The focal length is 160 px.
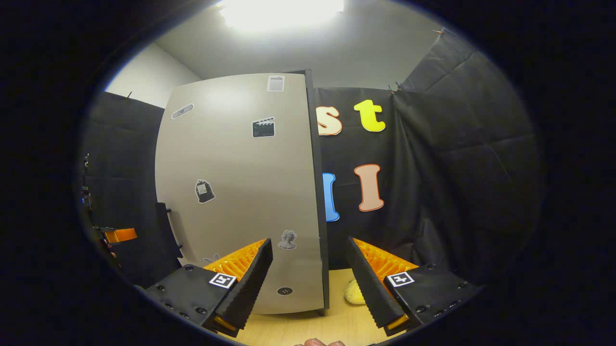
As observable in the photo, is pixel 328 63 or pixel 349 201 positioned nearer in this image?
pixel 349 201

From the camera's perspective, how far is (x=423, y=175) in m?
0.704

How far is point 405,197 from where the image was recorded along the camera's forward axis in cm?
80.2

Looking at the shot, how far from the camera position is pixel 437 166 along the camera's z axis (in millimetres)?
564

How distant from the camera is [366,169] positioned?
85.6cm

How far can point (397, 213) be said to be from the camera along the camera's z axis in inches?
32.24

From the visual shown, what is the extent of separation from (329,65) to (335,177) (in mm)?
1105

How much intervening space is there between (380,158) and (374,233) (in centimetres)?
52.7

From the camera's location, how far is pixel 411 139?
30.64 inches

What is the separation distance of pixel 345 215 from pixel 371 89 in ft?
3.379

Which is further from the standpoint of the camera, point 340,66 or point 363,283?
point 340,66

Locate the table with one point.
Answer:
(337, 327)

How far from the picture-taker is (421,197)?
0.738 metres

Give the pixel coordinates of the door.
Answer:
(240, 192)

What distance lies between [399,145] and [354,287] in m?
0.929

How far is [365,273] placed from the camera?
8.3 centimetres

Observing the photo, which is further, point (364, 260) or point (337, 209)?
point (337, 209)

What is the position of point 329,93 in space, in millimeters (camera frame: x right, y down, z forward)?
(140, -640, 900)

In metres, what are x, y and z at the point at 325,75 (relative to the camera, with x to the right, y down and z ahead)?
(0.128, -0.907, 0.956)
